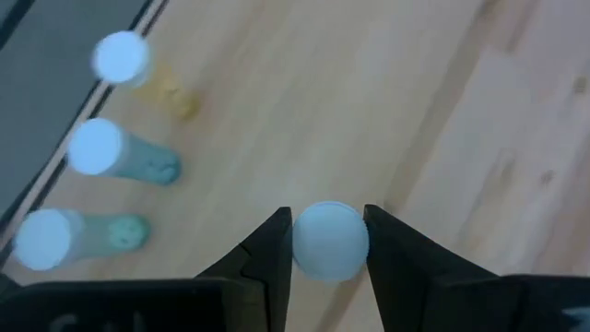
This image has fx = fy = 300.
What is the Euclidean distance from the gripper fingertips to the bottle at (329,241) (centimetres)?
That's about 1.6 centimetres.
